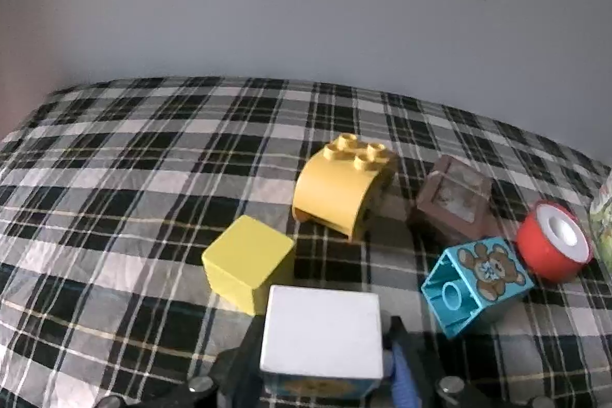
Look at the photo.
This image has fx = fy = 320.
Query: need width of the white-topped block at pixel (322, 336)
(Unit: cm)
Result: 3.8
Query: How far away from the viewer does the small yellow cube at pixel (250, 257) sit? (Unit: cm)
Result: 12.3
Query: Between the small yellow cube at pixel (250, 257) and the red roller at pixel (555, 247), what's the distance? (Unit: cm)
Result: 17.3
